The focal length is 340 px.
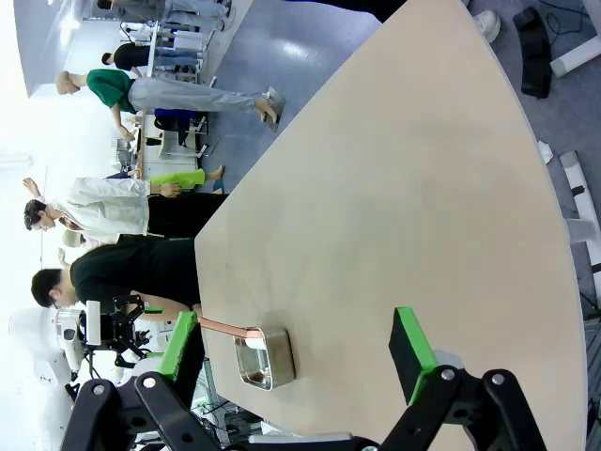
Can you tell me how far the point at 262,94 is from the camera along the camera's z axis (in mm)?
2486

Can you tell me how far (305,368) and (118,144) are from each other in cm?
435.9

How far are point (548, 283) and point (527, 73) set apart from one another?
102.7 centimetres

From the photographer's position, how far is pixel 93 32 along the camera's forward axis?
3774 mm

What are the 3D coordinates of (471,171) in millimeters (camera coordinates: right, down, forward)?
(171, -61, 310)

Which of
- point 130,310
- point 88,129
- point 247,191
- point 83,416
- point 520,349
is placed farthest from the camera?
point 88,129

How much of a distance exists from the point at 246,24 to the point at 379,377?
3.606m

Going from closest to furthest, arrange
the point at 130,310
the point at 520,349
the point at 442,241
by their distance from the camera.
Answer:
1. the point at 520,349
2. the point at 442,241
3. the point at 130,310

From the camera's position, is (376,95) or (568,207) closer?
(376,95)

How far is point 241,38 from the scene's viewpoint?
10.400 ft

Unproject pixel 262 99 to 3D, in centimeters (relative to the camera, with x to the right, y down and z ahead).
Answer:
(-30.1, -102.9, 249.2)

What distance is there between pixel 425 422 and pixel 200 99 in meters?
2.608

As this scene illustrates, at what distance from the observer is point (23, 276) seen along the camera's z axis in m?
4.003

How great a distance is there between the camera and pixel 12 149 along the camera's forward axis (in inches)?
150.51

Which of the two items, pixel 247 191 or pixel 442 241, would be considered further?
pixel 247 191

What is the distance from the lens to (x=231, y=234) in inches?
34.97

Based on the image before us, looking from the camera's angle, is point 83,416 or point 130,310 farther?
point 130,310

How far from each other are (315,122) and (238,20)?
3622mm

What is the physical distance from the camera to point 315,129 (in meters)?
0.545

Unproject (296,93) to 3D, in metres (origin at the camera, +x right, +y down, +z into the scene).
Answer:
(-0.036, -0.965, 2.240)

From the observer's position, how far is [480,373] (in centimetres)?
29.7

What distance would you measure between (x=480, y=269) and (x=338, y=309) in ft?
0.805

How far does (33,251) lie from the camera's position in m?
4.125
